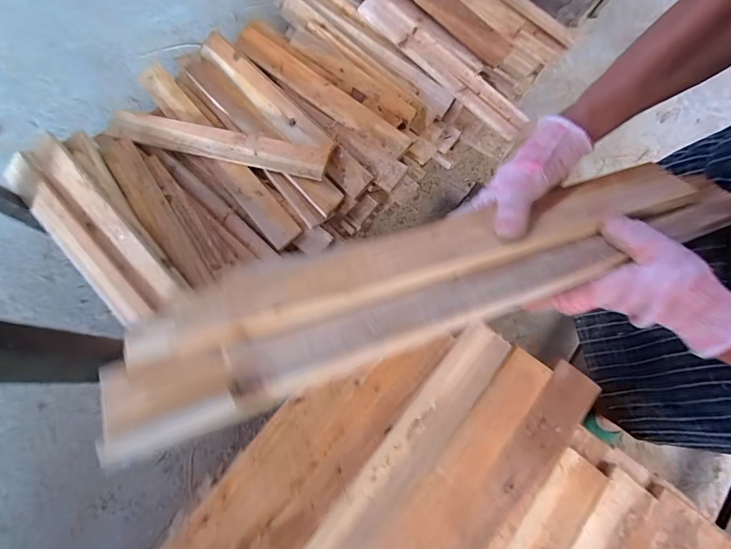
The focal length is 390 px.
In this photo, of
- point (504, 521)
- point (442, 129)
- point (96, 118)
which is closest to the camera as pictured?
point (504, 521)

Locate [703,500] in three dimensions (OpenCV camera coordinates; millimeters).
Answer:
(830, 551, 961)

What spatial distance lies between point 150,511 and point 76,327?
1.647 ft

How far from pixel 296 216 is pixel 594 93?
566mm

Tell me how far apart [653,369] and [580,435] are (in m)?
0.149

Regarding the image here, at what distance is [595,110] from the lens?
359 millimetres

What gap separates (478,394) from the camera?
0.501 m

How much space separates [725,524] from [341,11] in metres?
1.454

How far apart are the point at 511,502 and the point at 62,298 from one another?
3.866ft

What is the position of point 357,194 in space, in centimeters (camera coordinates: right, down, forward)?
(-1.6, -16.8, 80.0)

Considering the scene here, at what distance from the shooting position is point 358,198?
0.820 metres

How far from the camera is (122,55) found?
4.085ft

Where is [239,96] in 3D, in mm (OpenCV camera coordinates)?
(-277, -393, 845)

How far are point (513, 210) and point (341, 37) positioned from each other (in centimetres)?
76.9

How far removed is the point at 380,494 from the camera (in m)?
0.475

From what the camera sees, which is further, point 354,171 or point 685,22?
point 354,171

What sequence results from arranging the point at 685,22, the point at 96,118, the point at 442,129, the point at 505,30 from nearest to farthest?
the point at 685,22
the point at 442,129
the point at 505,30
the point at 96,118

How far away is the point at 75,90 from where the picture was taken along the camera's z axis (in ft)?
3.963

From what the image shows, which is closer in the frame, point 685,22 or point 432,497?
point 685,22

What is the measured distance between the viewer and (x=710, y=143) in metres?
0.473

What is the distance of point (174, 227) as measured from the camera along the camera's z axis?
755 mm

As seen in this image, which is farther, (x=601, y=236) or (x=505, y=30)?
(x=505, y=30)

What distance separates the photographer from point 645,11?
5.013 feet
